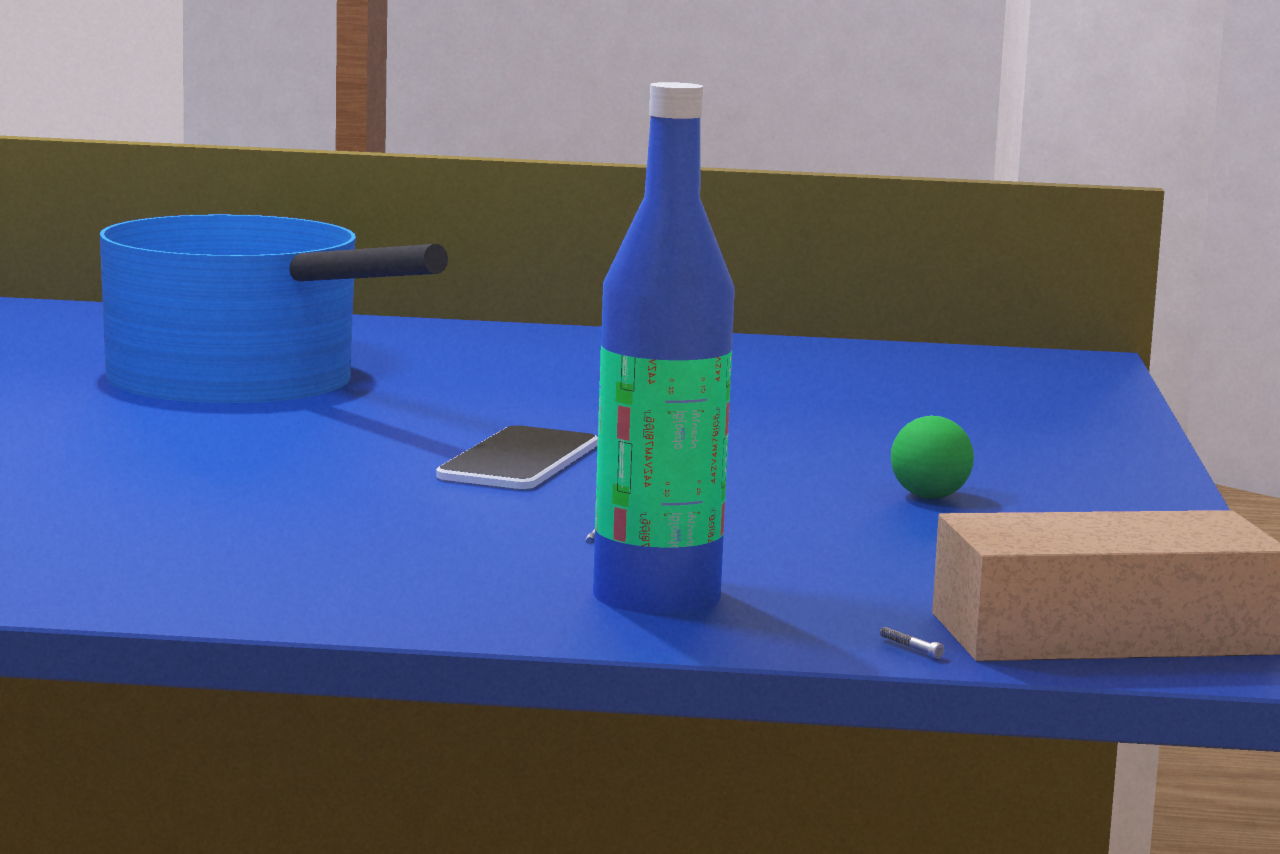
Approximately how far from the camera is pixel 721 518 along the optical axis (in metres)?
1.48

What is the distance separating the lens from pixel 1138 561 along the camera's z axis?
55.35 inches

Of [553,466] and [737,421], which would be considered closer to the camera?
[553,466]

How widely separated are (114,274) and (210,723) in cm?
60.0

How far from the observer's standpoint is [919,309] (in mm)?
2266

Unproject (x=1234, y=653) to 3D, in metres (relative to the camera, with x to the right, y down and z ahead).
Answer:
(0.335, 0.128, 1.429)

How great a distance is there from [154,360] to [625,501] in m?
0.61

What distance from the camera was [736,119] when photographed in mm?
5694

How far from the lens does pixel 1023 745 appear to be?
2.35 metres

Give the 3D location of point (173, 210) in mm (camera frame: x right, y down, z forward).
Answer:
(-422, -196, 2294)

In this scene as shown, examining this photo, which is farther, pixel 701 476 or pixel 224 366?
pixel 224 366

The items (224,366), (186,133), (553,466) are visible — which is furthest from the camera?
(186,133)

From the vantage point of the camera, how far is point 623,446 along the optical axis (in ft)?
4.77

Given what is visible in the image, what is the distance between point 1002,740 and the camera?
2353mm

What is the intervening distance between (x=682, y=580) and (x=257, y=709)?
3.363ft

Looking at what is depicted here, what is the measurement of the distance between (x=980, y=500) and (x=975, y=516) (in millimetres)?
278

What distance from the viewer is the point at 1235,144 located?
4873 millimetres
